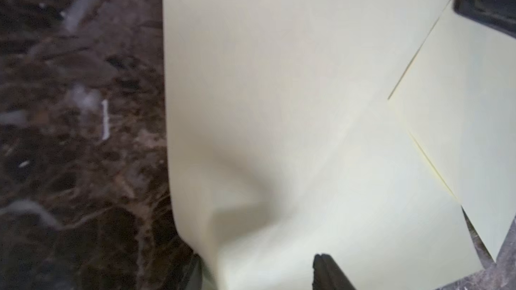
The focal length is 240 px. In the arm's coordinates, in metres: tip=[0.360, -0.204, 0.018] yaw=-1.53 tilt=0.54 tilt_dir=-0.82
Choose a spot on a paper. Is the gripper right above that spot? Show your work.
Paper: at (480, 97)
Where the gripper would land: (245, 249)
Offset right in the image ≈ 0.171 m
Offset up in the image ≈ 0.062 m
Image right, in the arm's axes = (cos(yaw), sin(yaw)) = (cos(-1.53), sin(-1.53)) = (0.041, -0.999)
Image up, in the arm's axes = (-sin(yaw), cos(yaw)) = (0.999, 0.041)
Move = offset right * image right + offset up * image up = 0.171 * (0.041, -0.999) + 0.062 * (0.999, 0.041) = (0.069, -0.168) m
New position = tip + move = (0.360, -0.204) + (0.069, -0.168) = (0.429, -0.372) m
Distance to move = sqrt(0.069^2 + (-0.168)^2) = 0.182 m
Lined up (within 0.02 m)? 0.182 >= 0.02, so no
